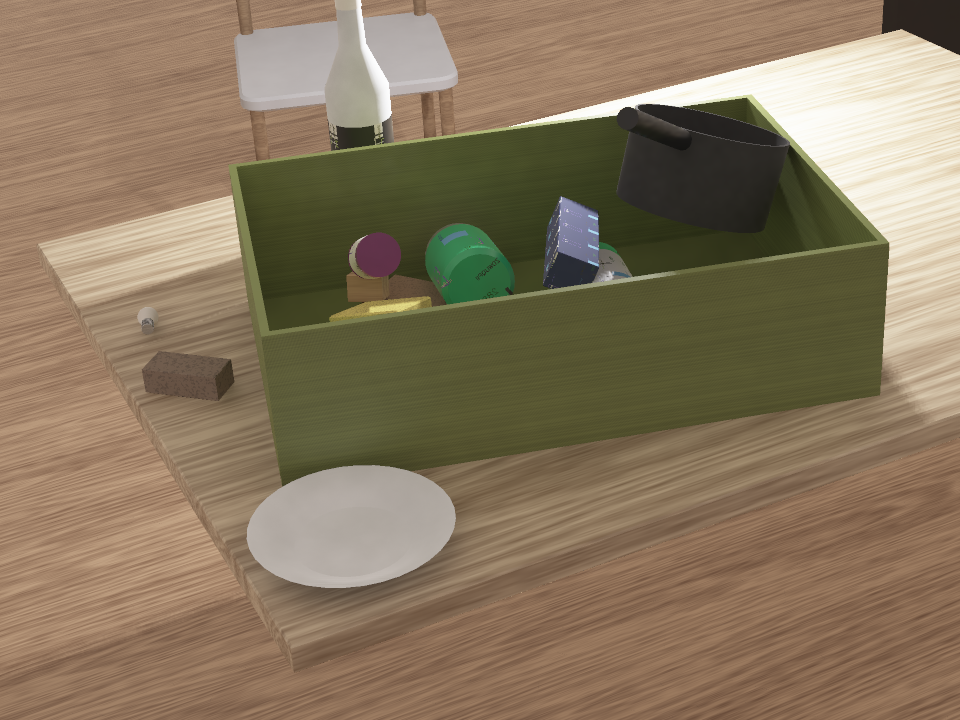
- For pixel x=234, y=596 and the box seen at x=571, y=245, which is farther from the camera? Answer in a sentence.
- It would be pixel x=234, y=596.
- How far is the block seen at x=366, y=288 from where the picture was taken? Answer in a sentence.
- I'd estimate 1.9 m.
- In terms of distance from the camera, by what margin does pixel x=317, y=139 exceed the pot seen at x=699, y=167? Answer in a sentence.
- The gap is 2.6 m.
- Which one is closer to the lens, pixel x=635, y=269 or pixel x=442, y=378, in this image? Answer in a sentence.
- Pixel x=442, y=378 is in front.
